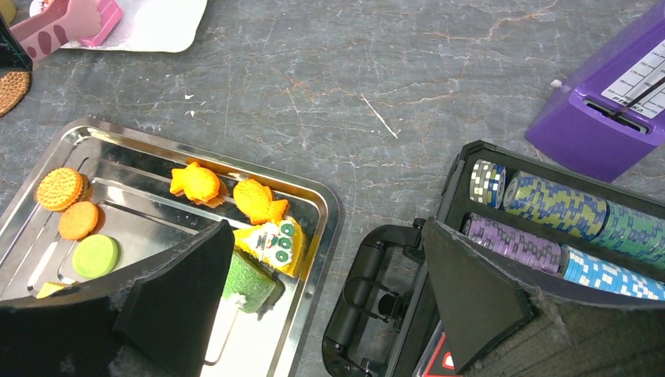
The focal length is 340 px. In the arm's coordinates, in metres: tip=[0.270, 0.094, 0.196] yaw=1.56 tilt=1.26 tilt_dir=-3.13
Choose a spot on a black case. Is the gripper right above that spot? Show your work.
Black case: at (376, 274)
Going straight down, the gripper lands at: (344, 278)
Offset right in the image: about 0.029 m
Offset up in the image: about 0.000 m
Image right, in the arm's axes = (cos(yaw), sin(yaw)) = (cos(1.56), sin(1.56)) = (0.011, 1.000)
Image up, in the arm's axes = (-sin(yaw), cos(yaw)) = (-1.000, 0.011)
Move = offset right * image right + offset up * image up = 0.029 * (0.011, 1.000) + 0.000 * (-1.000, 0.011) = (0.000, 0.029) m
New position = tip + move = (0.270, 0.094) + (0.000, 0.029) = (0.270, 0.123) m
Length of the move = sqrt(0.000^2 + 0.029^2) = 0.029 m
Lined up (within 0.02 m)? 0.029 >= 0.02, so no
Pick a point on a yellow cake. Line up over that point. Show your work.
Yellow cake: at (270, 239)
Going straight down, the gripper lands at: (344, 278)
Offset right in the image: about -0.062 m
Offset up in the image: about 0.028 m
Image right, in the arm's axes = (cos(yaw), sin(yaw)) = (cos(1.56), sin(1.56)) = (0.011, 1.000)
Image up, in the arm's axes = (-sin(yaw), cos(yaw)) = (-1.000, 0.011)
Move = offset right * image right + offset up * image up = -0.062 * (0.011, 1.000) + 0.028 * (-1.000, 0.011) = (-0.029, -0.062) m
New position = tip + move = (0.270, 0.094) + (-0.029, -0.062) = (0.241, 0.032) m
Length of the move = sqrt((-0.029)^2 + (-0.062)^2) = 0.068 m
Lined up already (within 0.02 m)? 0.068 >= 0.02, so no
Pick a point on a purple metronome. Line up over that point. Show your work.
Purple metronome: at (604, 118)
Going straight down, the gripper lands at: (344, 278)
Offset right in the image: about 0.231 m
Offset up in the image: about 0.124 m
Image right, in the arm's axes = (cos(yaw), sin(yaw)) = (cos(1.56), sin(1.56)) = (0.011, 1.000)
Image up, in the arm's axes = (-sin(yaw), cos(yaw)) = (-1.000, 0.011)
Move = offset right * image right + offset up * image up = 0.231 * (0.011, 1.000) + 0.124 * (-1.000, 0.011) = (-0.121, 0.232) m
New position = tip + move = (0.270, 0.094) + (-0.121, 0.232) = (0.149, 0.326) m
Length of the move = sqrt((-0.121)^2 + 0.232^2) = 0.262 m
Lined up already (within 0.02 m)? 0.262 >= 0.02, so no
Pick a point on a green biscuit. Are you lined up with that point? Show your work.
Green biscuit: at (96, 255)
Going straight down, the gripper lands at: (344, 278)
Offset right in the image: about -0.250 m
Offset up in the image: about 0.022 m
Image right, in the arm's axes = (cos(yaw), sin(yaw)) = (cos(1.56), sin(1.56)) = (0.011, 1.000)
Image up, in the arm's axes = (-sin(yaw), cos(yaw)) = (-1.000, 0.011)
Move = offset right * image right + offset up * image up = -0.250 * (0.011, 1.000) + 0.022 * (-1.000, 0.011) = (-0.025, -0.250) m
New position = tip + move = (0.270, 0.094) + (-0.025, -0.250) = (0.245, -0.156) m
Length of the move = sqrt((-0.025)^2 + (-0.250)^2) = 0.251 m
Lined up (within 0.02 m)? 0.251 >= 0.02, so no
